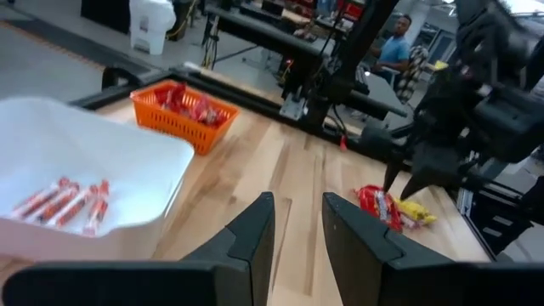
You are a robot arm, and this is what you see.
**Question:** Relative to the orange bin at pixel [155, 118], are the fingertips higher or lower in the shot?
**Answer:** Lower

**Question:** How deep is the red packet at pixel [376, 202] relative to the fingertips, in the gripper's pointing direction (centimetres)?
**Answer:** 32.8 cm

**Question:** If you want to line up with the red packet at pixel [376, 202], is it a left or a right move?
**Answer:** Right

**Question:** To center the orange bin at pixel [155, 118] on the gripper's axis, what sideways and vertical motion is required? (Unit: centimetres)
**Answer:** 20.0 cm to the left, then 3.8 cm down

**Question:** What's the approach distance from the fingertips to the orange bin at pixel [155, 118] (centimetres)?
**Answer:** 33.4 cm

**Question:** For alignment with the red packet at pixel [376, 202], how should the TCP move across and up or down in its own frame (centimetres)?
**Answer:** 16.8 cm to the right, then 18.6 cm down

